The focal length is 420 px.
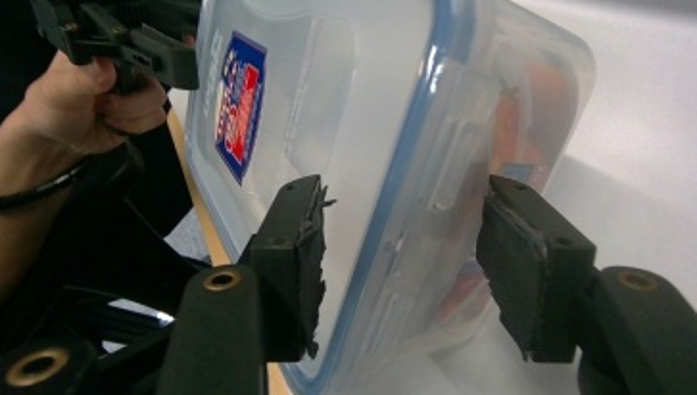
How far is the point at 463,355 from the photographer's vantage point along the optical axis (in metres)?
0.15

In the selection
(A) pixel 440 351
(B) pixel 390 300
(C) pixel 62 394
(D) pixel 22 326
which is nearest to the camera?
(C) pixel 62 394

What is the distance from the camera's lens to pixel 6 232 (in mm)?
347

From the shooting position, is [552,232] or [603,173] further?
[603,173]

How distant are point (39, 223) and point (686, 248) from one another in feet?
1.44

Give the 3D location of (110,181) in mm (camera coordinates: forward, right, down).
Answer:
(400, -224, -16)

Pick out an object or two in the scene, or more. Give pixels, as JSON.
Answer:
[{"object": "box", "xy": [344, 79]}]

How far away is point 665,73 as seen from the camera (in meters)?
0.15

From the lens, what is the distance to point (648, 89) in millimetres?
151

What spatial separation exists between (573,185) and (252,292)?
0.445 ft

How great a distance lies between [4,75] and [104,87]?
39.85 inches

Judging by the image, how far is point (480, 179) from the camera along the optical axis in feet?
0.32

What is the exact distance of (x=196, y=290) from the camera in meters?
0.07

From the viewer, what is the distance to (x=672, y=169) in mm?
136

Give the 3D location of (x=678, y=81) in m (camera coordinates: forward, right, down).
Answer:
(0.145, 0.121, -0.042)

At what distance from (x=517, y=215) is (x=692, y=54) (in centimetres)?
12.7

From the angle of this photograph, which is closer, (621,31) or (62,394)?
(62,394)

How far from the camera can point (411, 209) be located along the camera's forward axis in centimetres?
8.6
